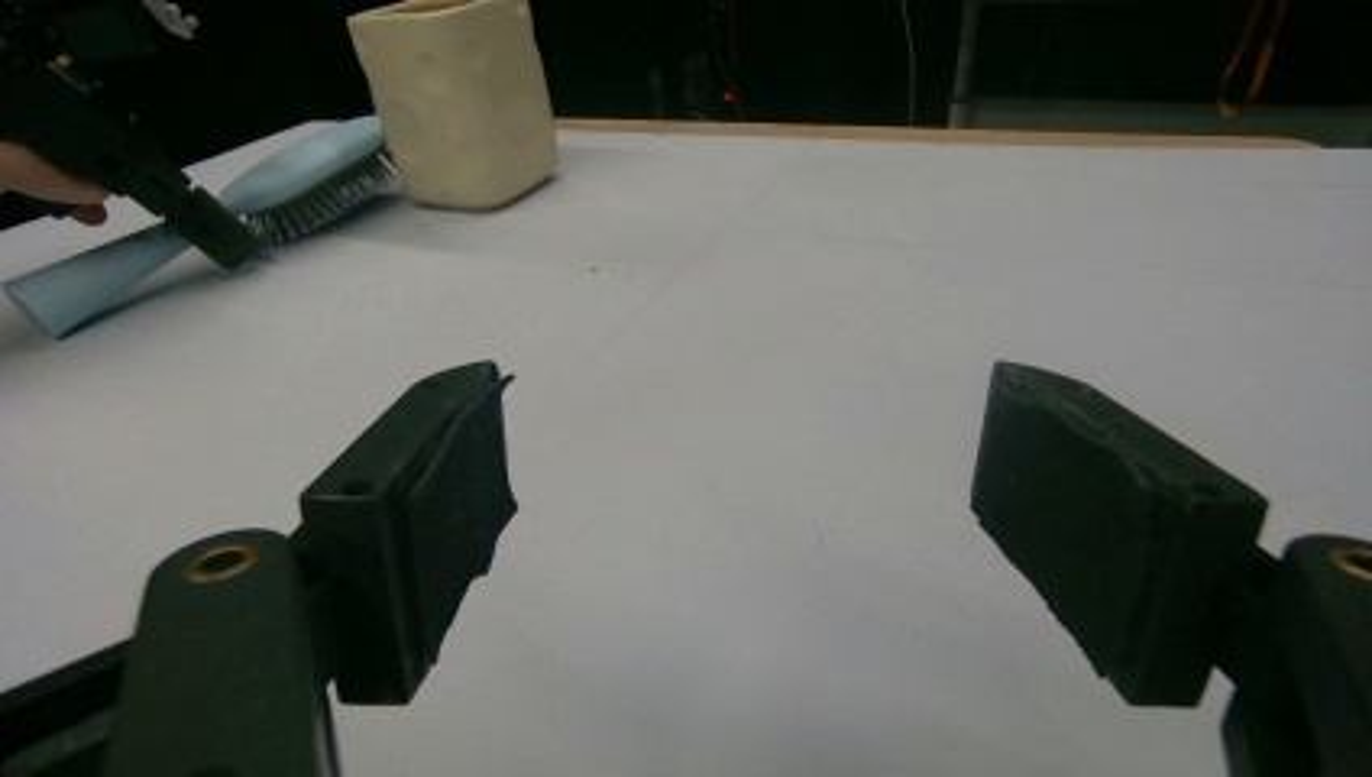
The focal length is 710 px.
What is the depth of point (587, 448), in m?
0.226
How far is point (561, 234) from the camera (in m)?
0.377
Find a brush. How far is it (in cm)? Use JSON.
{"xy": [325, 173], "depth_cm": 40.8}
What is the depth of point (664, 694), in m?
0.154
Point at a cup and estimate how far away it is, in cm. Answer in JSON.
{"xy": [451, 59], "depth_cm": 36.2}
